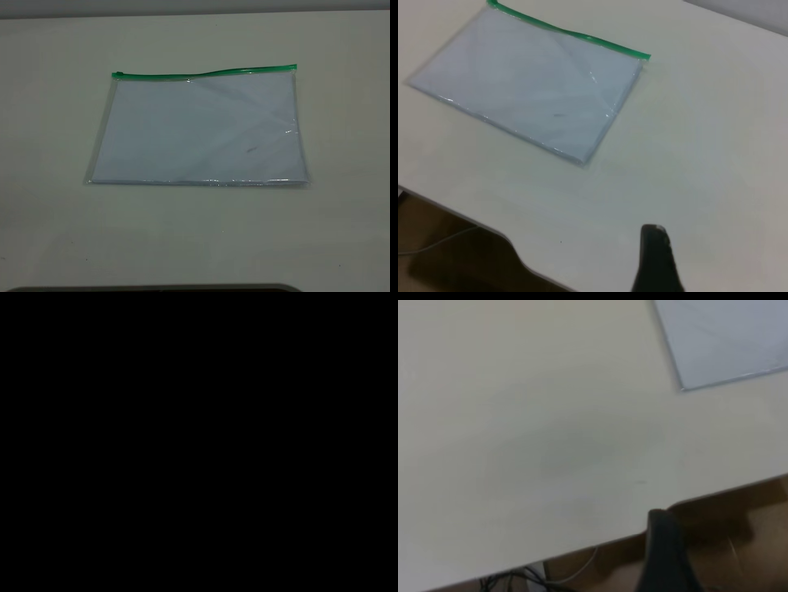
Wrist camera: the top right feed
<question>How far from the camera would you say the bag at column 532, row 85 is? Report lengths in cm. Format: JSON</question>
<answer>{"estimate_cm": 59.6}</answer>
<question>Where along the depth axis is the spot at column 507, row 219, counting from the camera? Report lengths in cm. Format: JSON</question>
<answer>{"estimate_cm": 47.9}</answer>
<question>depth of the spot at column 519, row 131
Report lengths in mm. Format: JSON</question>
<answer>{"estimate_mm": 548}</answer>
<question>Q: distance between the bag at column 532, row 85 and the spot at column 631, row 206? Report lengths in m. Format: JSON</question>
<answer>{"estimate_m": 0.254}</answer>
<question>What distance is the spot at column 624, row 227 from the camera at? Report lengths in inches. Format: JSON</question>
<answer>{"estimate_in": 19.0}</answer>
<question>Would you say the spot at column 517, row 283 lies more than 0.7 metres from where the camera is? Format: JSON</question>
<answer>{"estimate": true}</answer>
